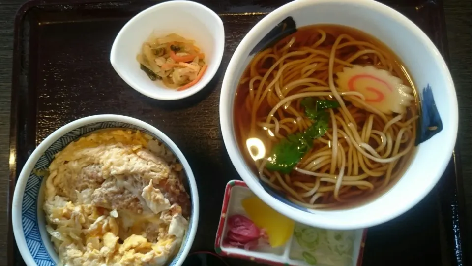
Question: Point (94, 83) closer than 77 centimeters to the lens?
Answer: yes

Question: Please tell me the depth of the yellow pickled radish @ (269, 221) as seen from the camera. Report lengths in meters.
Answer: about 0.486 meters

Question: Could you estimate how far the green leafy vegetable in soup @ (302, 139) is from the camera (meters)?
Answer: about 0.457 meters

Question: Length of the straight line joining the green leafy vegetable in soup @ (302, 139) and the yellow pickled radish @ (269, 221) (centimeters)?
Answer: about 8.2 centimeters

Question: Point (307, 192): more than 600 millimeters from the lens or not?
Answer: no

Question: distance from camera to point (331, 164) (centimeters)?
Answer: about 45.6 centimeters

